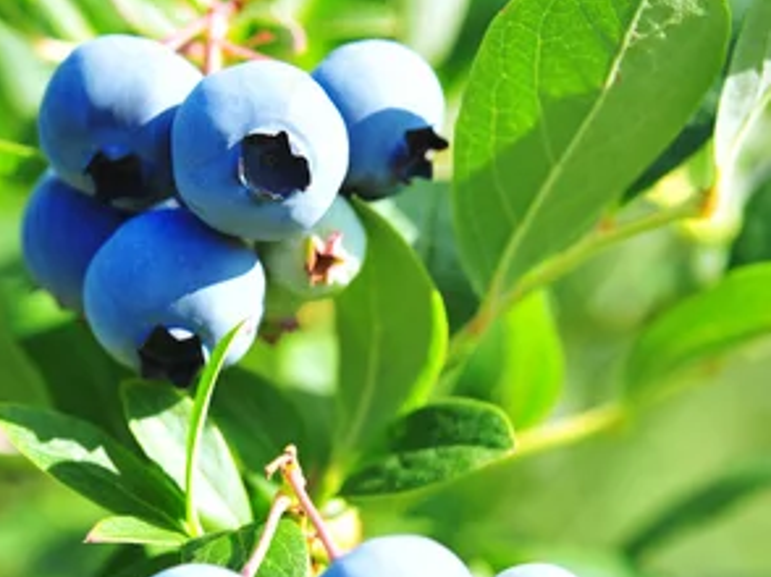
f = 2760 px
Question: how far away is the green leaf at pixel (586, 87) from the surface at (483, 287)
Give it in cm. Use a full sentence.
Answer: The green leaf at pixel (586, 87) lies at a distance from the surface at (483, 287) of about 3 cm.

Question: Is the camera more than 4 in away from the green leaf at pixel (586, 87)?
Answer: yes

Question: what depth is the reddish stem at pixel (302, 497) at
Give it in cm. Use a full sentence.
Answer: Seen from the camera, the reddish stem at pixel (302, 497) lies at a depth of 23 cm.

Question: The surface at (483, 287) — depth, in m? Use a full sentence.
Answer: The range from the camera to the surface at (483, 287) is 0.26 m.

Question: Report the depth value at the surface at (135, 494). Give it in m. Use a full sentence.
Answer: From where the picture was taken, the surface at (135, 494) is about 0.24 m away.

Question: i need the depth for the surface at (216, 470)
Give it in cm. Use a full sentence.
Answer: From the viewpoint of this photo, the surface at (216, 470) is 24 cm away.

